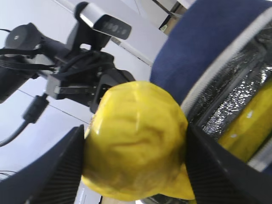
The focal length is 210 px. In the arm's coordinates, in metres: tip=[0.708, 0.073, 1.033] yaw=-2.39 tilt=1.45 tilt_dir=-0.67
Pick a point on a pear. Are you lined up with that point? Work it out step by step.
Pear: pixel (136, 170)
Where the gripper would land if lowered vertically: (134, 137)
Gap right in the image ≈ 0.003 m
Gap up in the image ≈ -0.023 m
Image right, in the arm's axes = (cos(yaw), sin(yaw)) = (cos(-2.39), sin(-2.39)) = (-0.731, -0.683)
Image up, in the arm's axes = (-sin(yaw), cos(yaw)) = (0.683, -0.731)
Move = gap right × image right + gap up × image up = 0.003 × (-0.731, -0.683) + (-0.023) × (0.683, -0.731) = (-0.018, 0.015) m
New position = tip + move = (0.708, 0.073) + (-0.018, 0.015) = (0.690, 0.088) m
Length of the move = √((-0.018)² + 0.015²) = 0.023 m
Lined up (within 0.02 m)? 0.023 ≥ 0.02, so no
